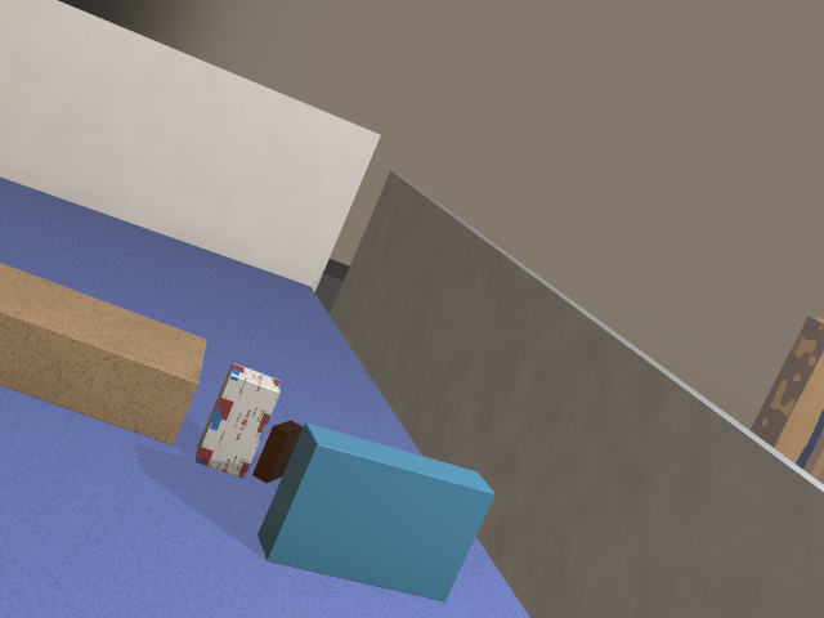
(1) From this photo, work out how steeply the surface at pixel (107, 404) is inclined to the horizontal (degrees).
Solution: 90°
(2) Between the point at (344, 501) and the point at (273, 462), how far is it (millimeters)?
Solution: 170 mm
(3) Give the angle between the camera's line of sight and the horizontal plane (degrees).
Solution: 10°
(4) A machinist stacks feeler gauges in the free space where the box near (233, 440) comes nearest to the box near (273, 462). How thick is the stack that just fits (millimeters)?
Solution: 8 mm
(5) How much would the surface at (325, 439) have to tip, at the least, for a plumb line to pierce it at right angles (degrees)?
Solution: 1°
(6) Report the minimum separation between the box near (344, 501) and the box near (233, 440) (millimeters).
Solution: 116 mm
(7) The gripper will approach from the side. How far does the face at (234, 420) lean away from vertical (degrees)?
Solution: 0°
